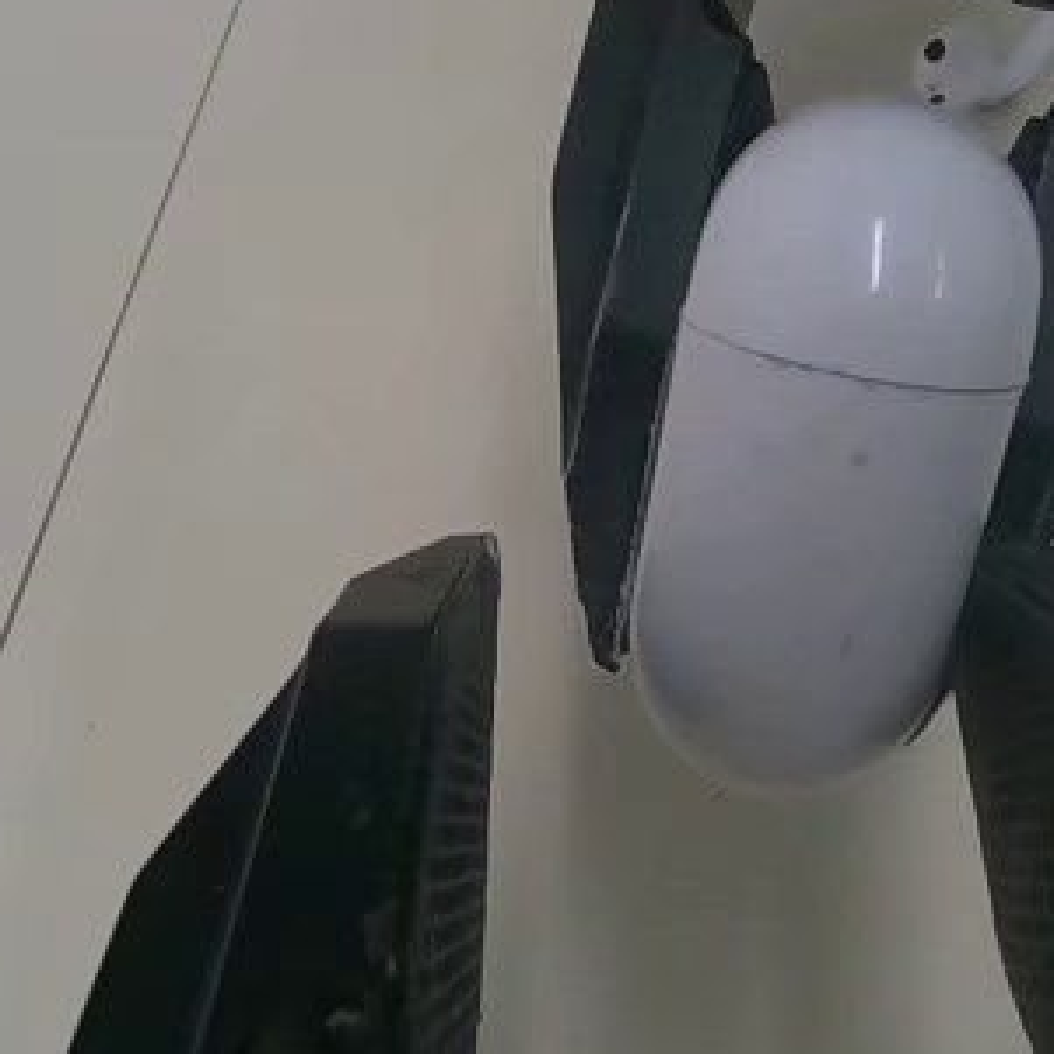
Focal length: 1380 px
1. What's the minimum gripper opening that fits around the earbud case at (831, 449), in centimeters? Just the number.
2.1
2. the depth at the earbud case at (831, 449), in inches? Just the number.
3.1
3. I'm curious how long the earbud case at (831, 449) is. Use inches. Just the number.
1.7
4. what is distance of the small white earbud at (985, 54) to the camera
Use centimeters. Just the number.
25.3
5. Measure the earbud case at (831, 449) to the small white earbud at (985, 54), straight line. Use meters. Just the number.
0.196
